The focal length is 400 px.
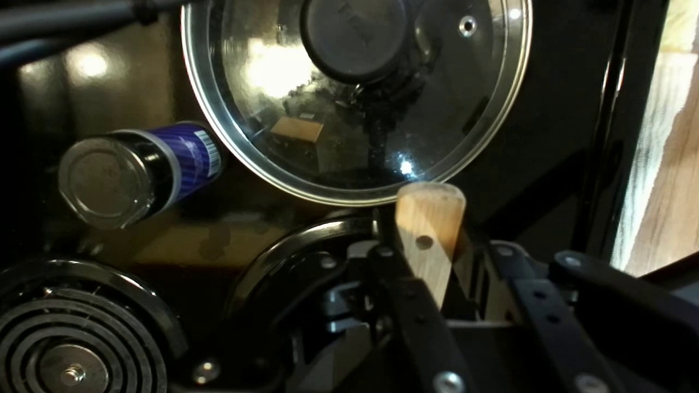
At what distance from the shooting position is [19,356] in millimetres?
317

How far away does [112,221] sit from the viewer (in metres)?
0.186

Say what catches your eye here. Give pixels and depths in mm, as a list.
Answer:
- black knob (355,35): 190 mm
- purple-labelled jar (185,150): 224 mm

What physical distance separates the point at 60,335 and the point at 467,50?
0.364 meters

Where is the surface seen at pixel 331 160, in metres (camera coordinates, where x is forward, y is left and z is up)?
(0.289, 0.014, 0.027)

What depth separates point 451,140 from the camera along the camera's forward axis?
0.899 ft

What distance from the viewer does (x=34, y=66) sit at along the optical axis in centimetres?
28.2

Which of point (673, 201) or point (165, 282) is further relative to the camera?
point (673, 201)

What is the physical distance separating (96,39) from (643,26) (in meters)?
0.364

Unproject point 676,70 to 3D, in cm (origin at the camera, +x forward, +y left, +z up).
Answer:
(32.2, -26.0, 10.2)

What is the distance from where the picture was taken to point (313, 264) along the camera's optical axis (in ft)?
0.390

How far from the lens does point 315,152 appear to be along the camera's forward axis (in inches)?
11.36

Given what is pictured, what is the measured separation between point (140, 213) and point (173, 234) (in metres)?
0.130

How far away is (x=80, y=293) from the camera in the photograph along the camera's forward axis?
310mm

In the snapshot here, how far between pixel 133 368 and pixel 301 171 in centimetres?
21.0

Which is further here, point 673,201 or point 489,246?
point 673,201

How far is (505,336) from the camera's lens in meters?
0.093

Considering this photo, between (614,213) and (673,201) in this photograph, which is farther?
(673,201)
